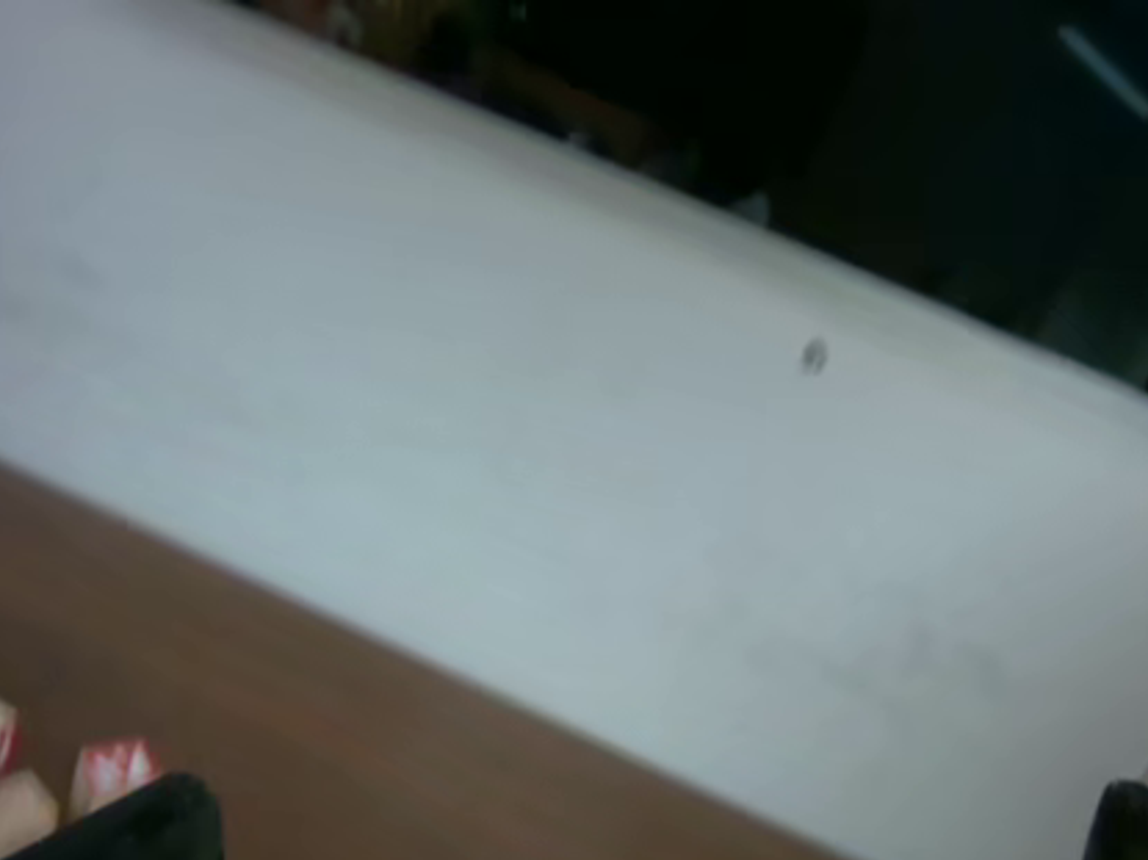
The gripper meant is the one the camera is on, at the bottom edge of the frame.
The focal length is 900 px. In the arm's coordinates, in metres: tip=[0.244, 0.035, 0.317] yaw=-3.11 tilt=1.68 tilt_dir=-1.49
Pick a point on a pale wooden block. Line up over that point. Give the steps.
Pale wooden block: at (4, 817)
Where the gripper would land: below the image
Error right in the image ≈ -0.198 m
Error up in the image ≈ 0.257 m
Image right, in the arm's axes = (cos(yaw), sin(yaw)) = (cos(-3.11), sin(-3.11)) = (-1.000, -0.032)
Image up, in the arm's axes = (-sin(yaw), cos(yaw)) = (0.032, -1.000)
Move = error right × image right + error up × image up = -0.198 × (-1.000, -0.032) + 0.257 × (0.032, -1.000) = (0.206, -0.251) m
Target = tip + move = (0.244, 0.035) + (0.206, -0.251) = (0.450, -0.216) m
Length of the move = √(0.206² + (-0.251)²) = 0.325 m
Already lined up (within 0.02 m)? 0.325 ≥ 0.02, so no
